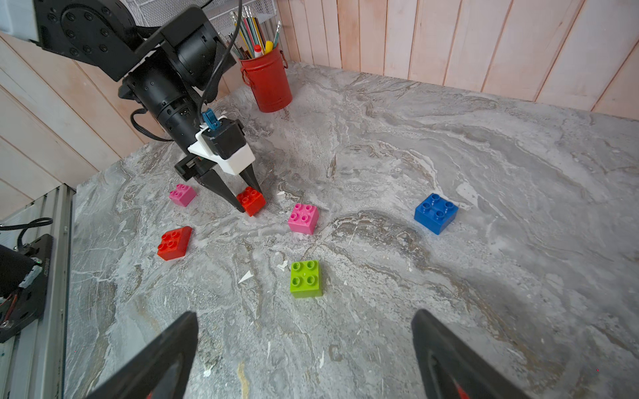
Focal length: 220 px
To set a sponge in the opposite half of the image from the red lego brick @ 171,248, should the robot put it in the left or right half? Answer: Right.
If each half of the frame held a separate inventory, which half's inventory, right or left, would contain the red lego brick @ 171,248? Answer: Left.
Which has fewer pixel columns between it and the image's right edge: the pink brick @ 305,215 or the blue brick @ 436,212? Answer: The blue brick.
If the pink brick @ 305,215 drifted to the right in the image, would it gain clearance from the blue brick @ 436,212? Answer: No.
